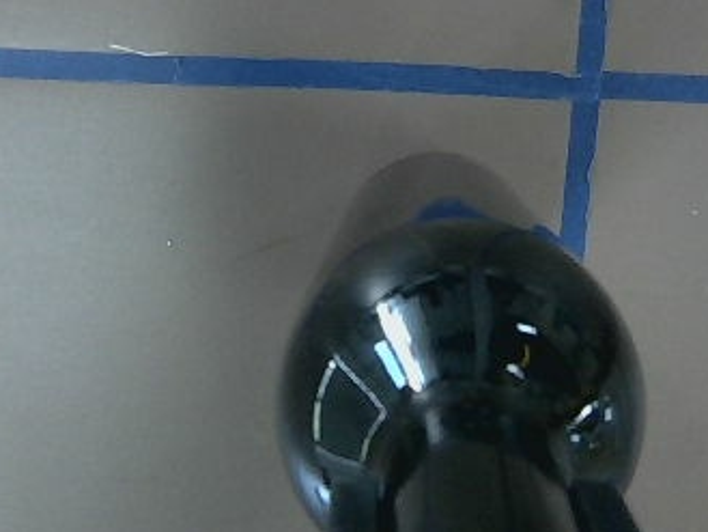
Query: When you look at this photo, can you tell me which of the two, the spot at pixel x=235, y=18 or the spot at pixel x=211, y=515, is positioned farther away from the camera that took it?
Result: The spot at pixel x=211, y=515
Query: Work out how far the spot at pixel x=252, y=242 is from the camera's viewpoint. Roughly is fine.
Result: 36 cm
Query: Tell me how far into the scene the spot at pixel x=666, y=444 sits, measured from the camera. Roughly is fine.
Result: 39 cm
Query: Distance of the spot at pixel x=274, y=350 relative to the spot at pixel x=211, y=515? Roughly is fine.
Result: 7 cm
Query: Estimate the real-world distance between the spot at pixel x=57, y=242 and the spot at pixel x=235, y=18. Roughly is fine.
Result: 10 cm
Query: If you stretched a string from the spot at pixel x=700, y=451 straight to the spot at pixel x=252, y=242, how long would it be? Roughly is fine.
Result: 19 cm
Query: What's the range from the camera to the spot at pixel x=274, y=350? Roughly is fine.
Result: 37 cm
